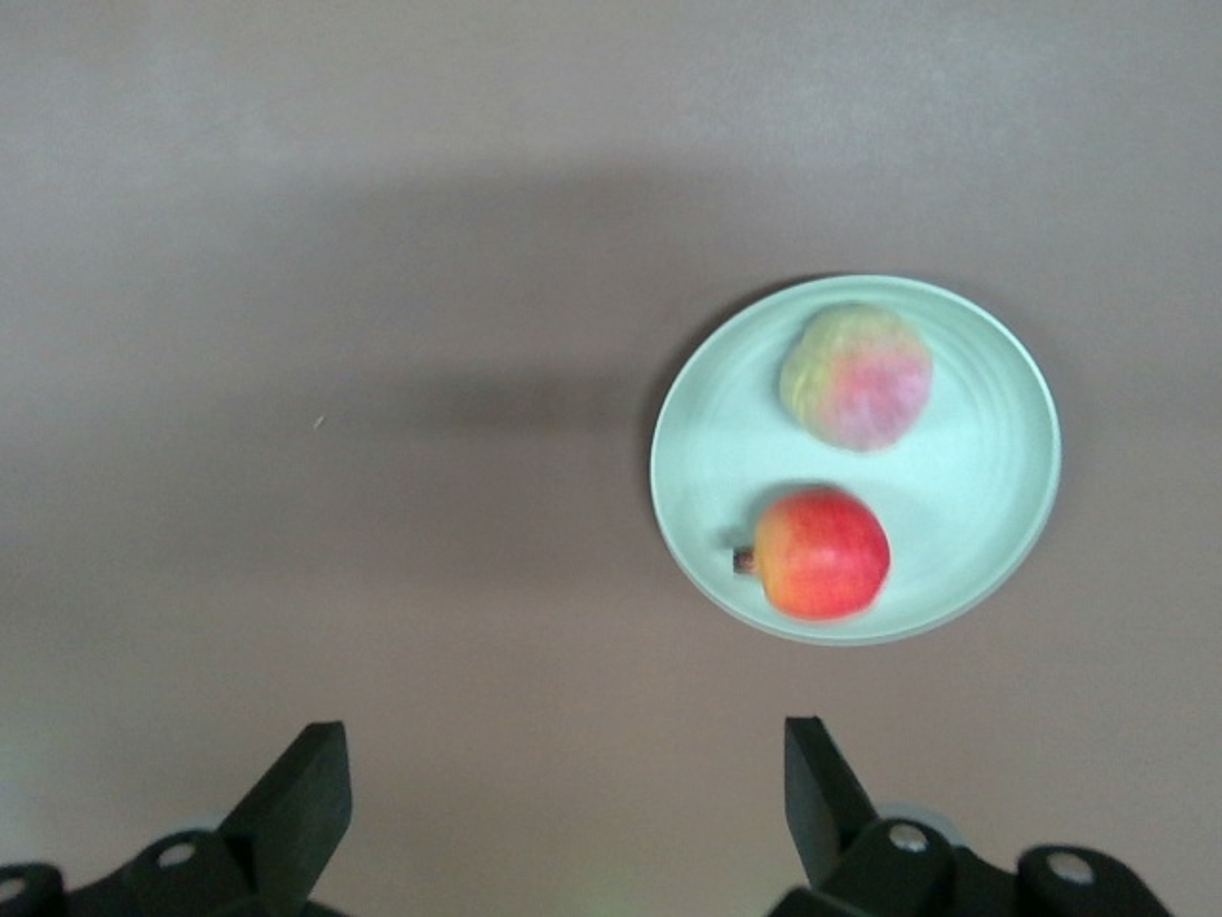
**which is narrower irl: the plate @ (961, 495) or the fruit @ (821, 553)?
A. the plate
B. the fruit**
B

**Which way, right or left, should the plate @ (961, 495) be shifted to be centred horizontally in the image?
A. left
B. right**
A

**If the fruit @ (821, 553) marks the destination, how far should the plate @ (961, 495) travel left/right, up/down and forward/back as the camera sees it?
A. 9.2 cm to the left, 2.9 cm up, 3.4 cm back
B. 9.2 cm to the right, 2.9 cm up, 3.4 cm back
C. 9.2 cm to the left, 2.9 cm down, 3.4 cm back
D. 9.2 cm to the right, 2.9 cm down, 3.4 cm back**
C

